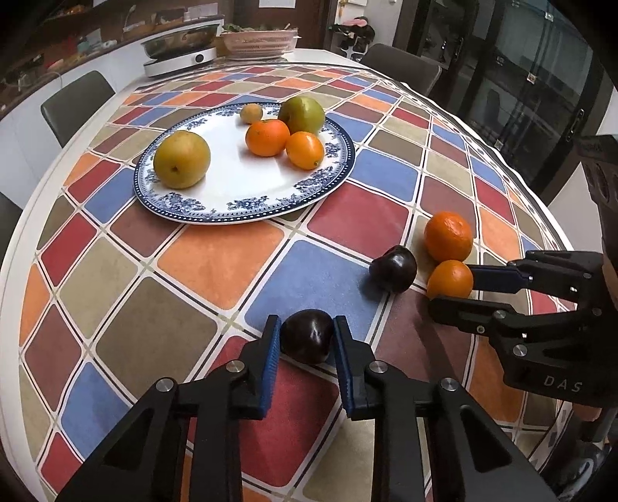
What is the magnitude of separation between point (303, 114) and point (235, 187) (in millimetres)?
98

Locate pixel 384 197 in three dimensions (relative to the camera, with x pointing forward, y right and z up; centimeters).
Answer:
(19.7, 6.9, 5.8)

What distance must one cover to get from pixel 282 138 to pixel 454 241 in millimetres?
165

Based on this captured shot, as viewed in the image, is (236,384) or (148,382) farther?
(148,382)

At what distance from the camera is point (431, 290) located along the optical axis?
0.452 feet

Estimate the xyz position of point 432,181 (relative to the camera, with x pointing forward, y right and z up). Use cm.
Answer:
(22.5, 13.8, 8.9)

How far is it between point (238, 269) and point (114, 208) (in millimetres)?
149

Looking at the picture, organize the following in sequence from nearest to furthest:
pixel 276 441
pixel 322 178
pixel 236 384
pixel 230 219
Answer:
pixel 236 384, pixel 276 441, pixel 230 219, pixel 322 178

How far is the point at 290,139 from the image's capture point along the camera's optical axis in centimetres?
18.7

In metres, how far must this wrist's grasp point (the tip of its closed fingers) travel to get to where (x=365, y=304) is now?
0.039

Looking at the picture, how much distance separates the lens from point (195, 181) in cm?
16.9

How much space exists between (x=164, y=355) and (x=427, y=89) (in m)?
0.830

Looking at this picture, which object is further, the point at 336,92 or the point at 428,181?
the point at 336,92

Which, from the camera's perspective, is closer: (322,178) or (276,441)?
(276,441)

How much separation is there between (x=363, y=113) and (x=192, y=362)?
0.374 metres

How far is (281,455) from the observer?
0.091 meters

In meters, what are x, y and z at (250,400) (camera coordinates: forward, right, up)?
(0.068, -0.018, -0.045)

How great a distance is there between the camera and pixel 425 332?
5.28 inches

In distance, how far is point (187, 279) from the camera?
13.8cm

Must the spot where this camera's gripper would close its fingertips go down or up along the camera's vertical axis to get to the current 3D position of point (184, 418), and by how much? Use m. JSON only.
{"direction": "down", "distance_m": 0.019}

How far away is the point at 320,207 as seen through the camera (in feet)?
0.595

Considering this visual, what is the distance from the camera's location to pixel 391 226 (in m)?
0.178

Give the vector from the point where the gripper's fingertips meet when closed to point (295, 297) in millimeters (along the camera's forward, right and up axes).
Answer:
(9, -6, 14)

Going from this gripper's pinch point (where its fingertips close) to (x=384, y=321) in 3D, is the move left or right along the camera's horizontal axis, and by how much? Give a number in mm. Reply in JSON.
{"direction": "right", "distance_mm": 47}

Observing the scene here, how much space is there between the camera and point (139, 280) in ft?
0.437

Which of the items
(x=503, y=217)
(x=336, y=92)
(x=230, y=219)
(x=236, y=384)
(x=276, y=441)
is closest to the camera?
(x=236, y=384)

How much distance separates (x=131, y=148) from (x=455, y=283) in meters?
0.373
